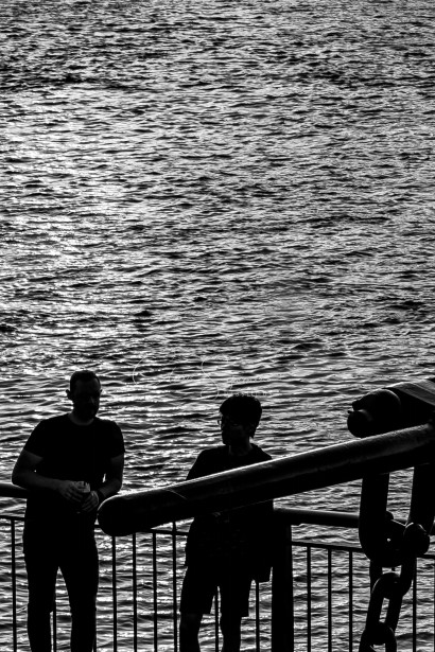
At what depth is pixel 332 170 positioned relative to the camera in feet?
147

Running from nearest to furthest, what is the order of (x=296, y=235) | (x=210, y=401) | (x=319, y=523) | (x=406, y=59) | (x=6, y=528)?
1. (x=319, y=523)
2. (x=6, y=528)
3. (x=210, y=401)
4. (x=296, y=235)
5. (x=406, y=59)

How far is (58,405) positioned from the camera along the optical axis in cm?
2977

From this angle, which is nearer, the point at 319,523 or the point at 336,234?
the point at 319,523

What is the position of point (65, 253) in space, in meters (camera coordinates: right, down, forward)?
(-1.58, -0.75, 38.76)

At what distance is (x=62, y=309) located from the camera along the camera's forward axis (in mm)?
35062

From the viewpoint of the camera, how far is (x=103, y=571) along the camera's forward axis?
22.8 meters

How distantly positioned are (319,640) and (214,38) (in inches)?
1588

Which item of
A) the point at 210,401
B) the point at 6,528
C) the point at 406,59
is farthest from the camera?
the point at 406,59

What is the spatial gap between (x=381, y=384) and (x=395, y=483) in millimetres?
3811

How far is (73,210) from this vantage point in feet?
137

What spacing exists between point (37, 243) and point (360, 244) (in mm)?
3522

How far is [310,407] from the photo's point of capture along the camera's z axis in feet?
95.0

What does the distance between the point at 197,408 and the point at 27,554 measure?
10553mm

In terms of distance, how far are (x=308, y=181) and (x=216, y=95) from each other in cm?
915

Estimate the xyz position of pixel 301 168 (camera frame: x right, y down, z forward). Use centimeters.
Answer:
(101, -190, 4506)

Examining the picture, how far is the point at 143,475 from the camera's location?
26456mm

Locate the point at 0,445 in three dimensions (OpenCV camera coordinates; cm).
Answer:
(-161, 89, 2769)

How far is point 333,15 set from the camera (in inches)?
2493

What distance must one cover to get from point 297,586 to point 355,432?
13167 millimetres

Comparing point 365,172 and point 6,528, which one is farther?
point 365,172

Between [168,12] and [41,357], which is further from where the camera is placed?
[168,12]

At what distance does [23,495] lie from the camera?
18753 millimetres
